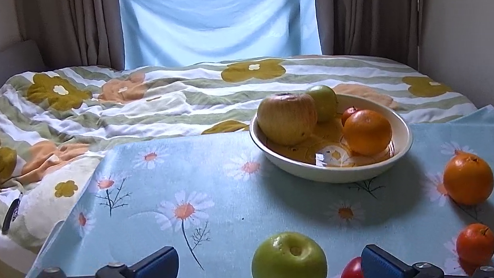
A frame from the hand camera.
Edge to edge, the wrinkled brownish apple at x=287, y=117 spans 71 mm.
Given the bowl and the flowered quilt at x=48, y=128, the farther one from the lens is the flowered quilt.
